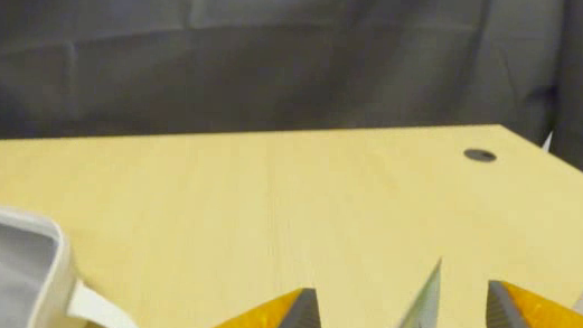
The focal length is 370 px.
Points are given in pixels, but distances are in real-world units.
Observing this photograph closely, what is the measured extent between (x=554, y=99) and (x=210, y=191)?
1.01m

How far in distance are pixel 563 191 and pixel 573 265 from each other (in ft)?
0.62

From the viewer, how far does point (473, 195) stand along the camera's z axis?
0.42m

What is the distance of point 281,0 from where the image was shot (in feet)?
2.55

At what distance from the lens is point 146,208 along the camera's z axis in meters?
0.43

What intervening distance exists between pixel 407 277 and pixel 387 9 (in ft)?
2.46

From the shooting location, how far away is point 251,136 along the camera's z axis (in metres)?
0.66

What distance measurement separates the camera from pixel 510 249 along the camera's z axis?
30.9 centimetres

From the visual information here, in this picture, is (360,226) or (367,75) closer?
(360,226)

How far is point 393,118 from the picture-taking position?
913 mm

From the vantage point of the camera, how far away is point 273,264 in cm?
33.4

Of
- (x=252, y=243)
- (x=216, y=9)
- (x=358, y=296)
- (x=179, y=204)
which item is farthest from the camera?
(x=216, y=9)

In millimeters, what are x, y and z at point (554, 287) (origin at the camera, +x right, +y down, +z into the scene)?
(228, 138, 246)

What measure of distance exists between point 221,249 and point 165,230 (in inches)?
3.19

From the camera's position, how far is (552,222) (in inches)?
13.38

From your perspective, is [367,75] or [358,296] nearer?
[358,296]

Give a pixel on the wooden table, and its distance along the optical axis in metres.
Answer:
(266,197), 0.450 metres

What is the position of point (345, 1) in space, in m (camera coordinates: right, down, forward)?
(0.108, -0.443, 0.780)
